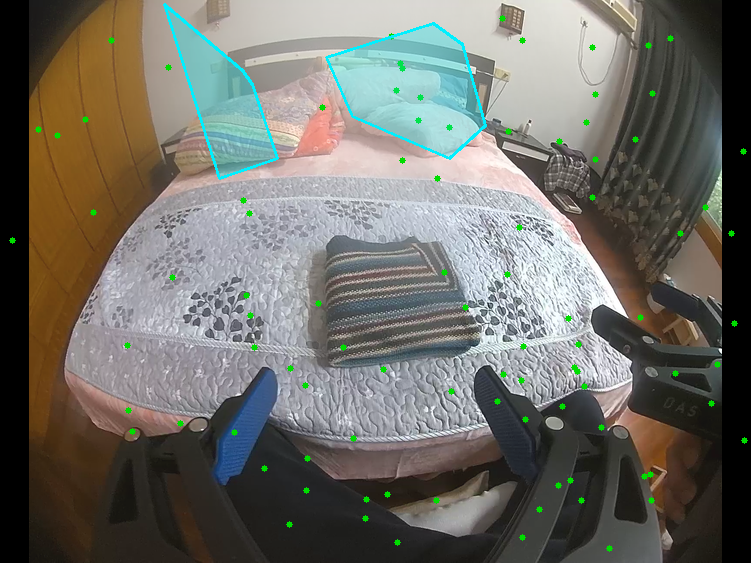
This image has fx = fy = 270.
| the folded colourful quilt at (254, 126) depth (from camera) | 0.49 meters |
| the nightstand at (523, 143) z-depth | 1.40 meters |
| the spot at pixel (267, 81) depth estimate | 1.15 meters |
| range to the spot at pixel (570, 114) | 1.36 meters |
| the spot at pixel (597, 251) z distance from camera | 1.46 meters |
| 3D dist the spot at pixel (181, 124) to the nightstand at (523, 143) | 2.60 meters |
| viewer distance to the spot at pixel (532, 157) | 1.48 meters |
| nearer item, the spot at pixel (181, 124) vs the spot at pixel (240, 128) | the spot at pixel (240, 128) |
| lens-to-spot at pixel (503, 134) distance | 1.40 meters |
